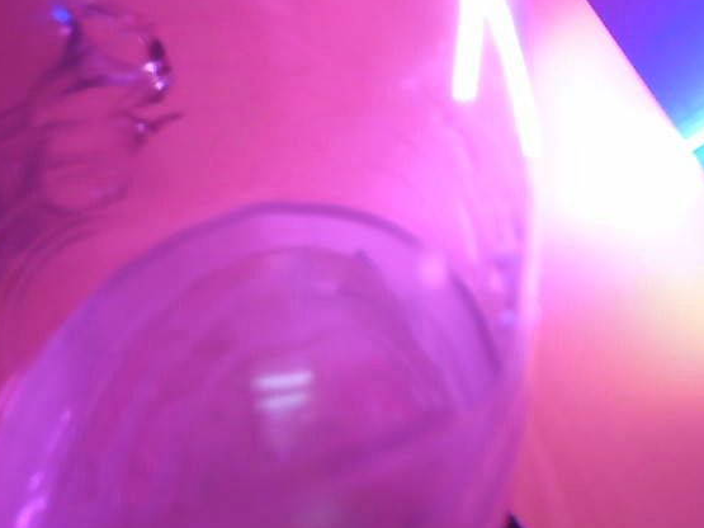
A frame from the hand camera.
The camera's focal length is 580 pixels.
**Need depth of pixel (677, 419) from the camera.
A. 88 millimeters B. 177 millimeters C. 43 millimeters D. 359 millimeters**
D

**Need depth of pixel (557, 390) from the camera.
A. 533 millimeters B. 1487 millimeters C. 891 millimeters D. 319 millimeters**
D

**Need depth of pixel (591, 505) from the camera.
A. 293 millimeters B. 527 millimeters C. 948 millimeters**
A

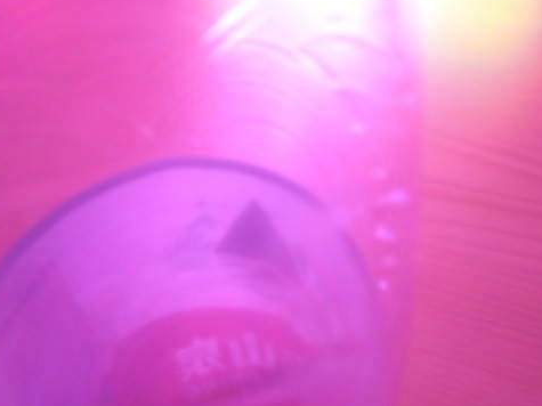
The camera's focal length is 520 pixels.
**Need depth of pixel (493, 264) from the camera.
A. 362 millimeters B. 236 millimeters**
B

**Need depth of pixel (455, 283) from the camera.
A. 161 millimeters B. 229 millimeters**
B

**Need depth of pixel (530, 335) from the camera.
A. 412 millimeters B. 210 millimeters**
B

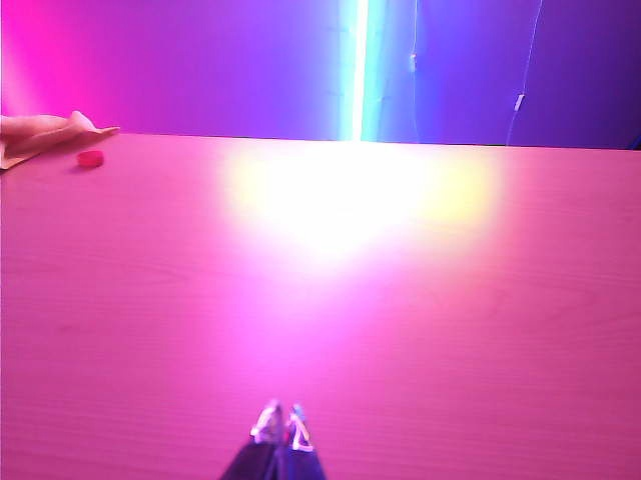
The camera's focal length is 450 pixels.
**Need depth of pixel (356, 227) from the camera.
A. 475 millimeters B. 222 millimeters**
A

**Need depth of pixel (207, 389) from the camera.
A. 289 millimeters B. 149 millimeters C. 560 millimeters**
A

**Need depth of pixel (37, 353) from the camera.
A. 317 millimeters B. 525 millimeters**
A

